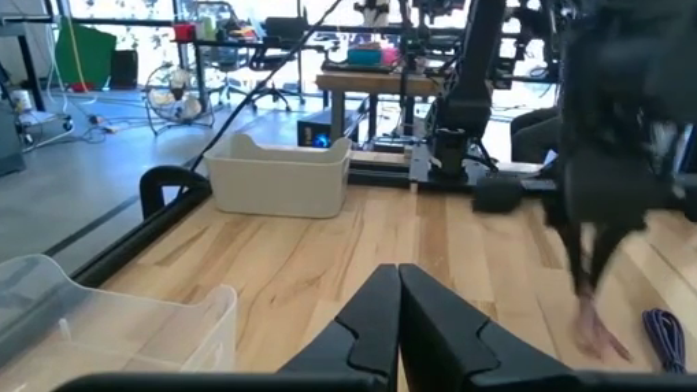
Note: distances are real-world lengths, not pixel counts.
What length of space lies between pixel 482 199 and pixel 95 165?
3403 mm

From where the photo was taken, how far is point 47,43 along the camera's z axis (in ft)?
12.613

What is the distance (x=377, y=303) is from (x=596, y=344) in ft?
1.295

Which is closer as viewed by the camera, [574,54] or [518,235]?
[574,54]

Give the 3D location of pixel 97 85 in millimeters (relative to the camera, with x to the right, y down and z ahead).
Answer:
(-2126, -933, 3823)

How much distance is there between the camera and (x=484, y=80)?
623 mm

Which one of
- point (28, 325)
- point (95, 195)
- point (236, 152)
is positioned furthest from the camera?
point (95, 195)

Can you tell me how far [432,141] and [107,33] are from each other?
3.944 metres

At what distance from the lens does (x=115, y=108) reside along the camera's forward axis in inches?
162.51

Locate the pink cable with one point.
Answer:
(599, 329)

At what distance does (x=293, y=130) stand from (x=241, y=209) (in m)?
2.912

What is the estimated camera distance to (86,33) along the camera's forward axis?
12.165ft

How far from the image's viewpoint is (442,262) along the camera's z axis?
52.0 centimetres

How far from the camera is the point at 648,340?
15.51 inches

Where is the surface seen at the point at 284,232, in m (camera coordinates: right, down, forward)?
(-0.084, 0.048, 0.585)

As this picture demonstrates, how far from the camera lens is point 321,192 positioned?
0.602 meters

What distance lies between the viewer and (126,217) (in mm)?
2430

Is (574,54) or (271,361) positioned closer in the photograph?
(574,54)

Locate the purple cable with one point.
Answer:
(664, 336)
